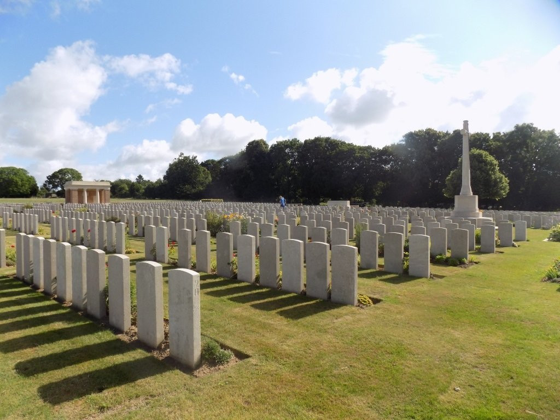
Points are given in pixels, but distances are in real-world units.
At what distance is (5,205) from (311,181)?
3630 cm

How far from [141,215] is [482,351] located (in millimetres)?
14683

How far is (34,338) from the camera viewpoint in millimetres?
4707

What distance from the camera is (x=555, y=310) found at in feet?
18.4

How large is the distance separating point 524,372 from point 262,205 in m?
29.2

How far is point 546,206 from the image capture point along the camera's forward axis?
133ft

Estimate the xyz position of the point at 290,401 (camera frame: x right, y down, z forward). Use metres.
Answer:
(0.09, 1.68, 3.30)

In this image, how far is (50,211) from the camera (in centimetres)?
2177

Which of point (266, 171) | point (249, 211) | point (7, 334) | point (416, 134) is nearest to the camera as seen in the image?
point (7, 334)

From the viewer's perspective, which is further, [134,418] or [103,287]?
[103,287]

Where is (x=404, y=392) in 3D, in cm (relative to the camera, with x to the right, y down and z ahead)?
(113, 166, 341)

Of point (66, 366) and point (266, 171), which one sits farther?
point (266, 171)

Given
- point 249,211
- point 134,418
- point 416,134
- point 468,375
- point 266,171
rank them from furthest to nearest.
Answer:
point 266,171 > point 416,134 > point 249,211 > point 468,375 > point 134,418

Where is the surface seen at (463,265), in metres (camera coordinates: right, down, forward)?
(4.47, 1.35, 9.15)

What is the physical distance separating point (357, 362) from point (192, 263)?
5738 mm

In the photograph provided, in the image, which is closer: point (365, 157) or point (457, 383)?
point (457, 383)

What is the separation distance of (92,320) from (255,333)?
2.42m

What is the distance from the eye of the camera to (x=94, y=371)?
3855mm

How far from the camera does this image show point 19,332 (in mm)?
4910

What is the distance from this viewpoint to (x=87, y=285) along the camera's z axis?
18.5 feet

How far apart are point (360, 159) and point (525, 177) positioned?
1926cm

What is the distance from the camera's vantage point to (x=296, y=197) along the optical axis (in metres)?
57.5

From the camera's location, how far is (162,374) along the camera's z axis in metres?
3.80
